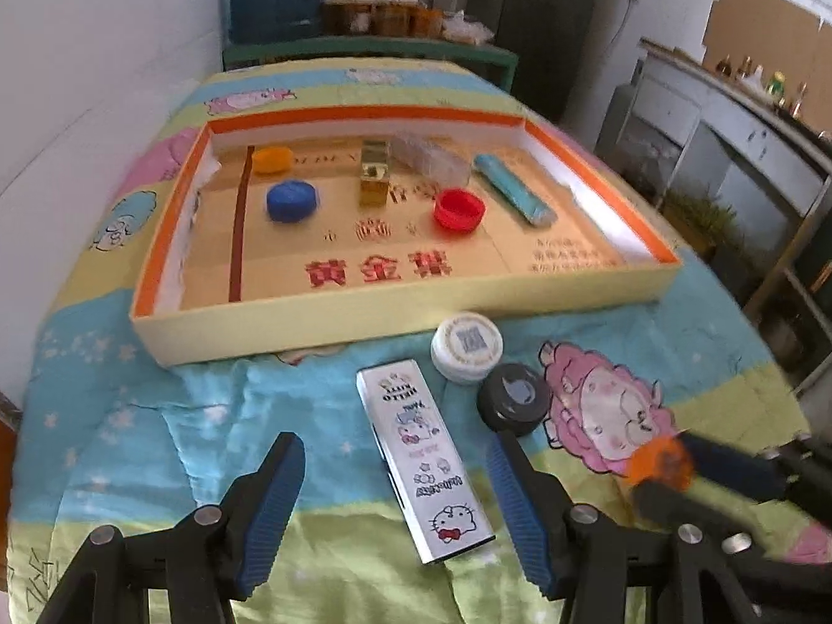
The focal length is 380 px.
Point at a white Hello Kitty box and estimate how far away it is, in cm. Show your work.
Position in the image: (425, 459)
Opposite edges: (388, 470), (454, 444)
Apparent size = sqrt((454 - 388)^2 + (470 - 444)^2) = 71 px
Real size: about 2.5 cm
Distance = focal length * real size / apparent size = 380 * 2.5 / 71 = 13.4 cm
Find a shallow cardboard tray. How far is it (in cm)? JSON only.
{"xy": [403, 316], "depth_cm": 16.3}
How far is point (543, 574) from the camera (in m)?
0.065
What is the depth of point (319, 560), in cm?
11.1
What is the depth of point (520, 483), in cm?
9.0
